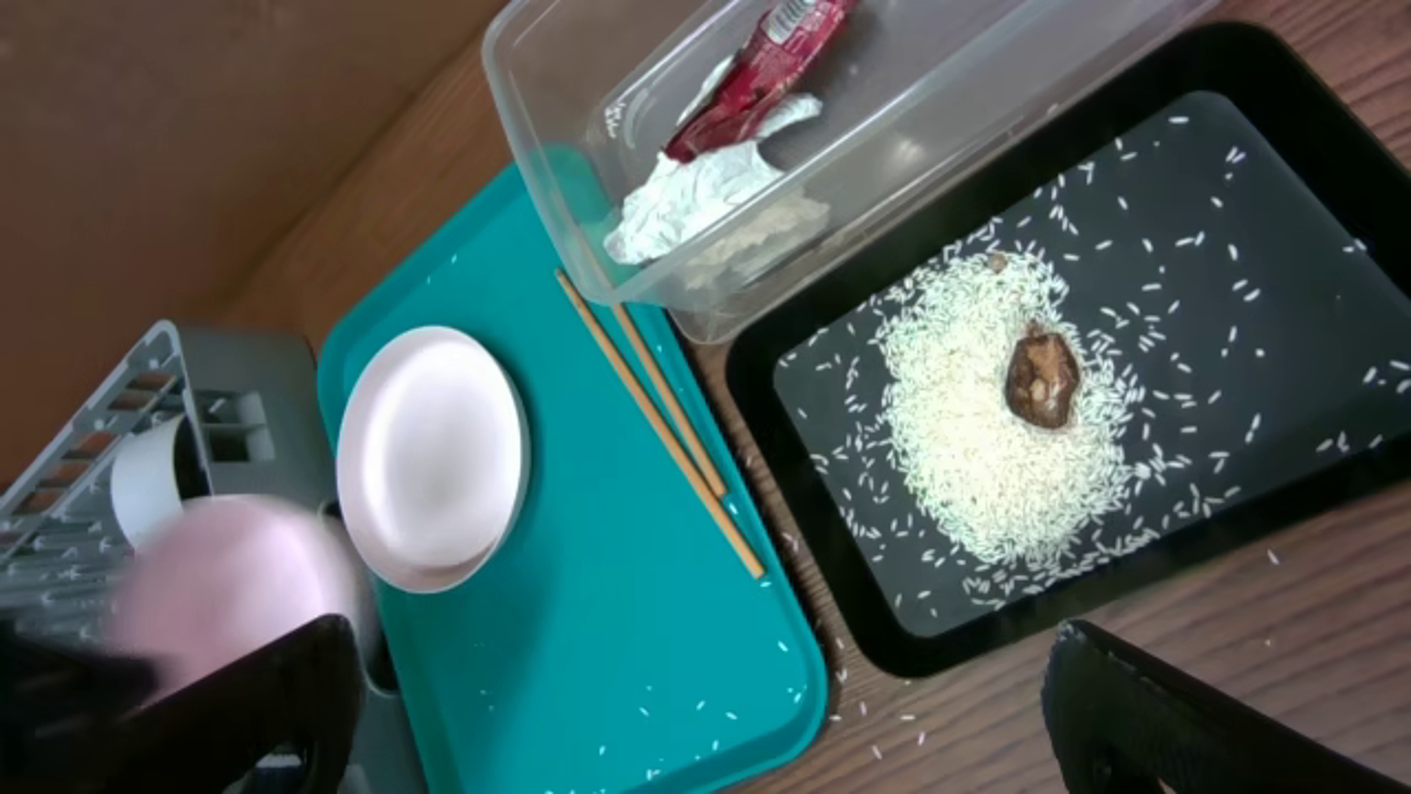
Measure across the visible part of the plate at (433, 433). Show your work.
Physical size ≈ 18.4 cm
Edge pixels: (433, 327), (433, 592)
Apparent size = 592 - 327 = 265 px
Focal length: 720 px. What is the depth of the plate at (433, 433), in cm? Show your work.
Distance = focal length × physical size / apparent size = 720 × 18.4 / 265 = 50.0 cm
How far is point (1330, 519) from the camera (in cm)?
28.2
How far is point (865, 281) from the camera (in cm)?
37.8
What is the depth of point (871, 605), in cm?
36.2
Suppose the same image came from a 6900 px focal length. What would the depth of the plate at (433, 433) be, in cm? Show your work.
Distance = focal length × physical size / apparent size = 6900 × 18.4 / 265 = 479.1 cm
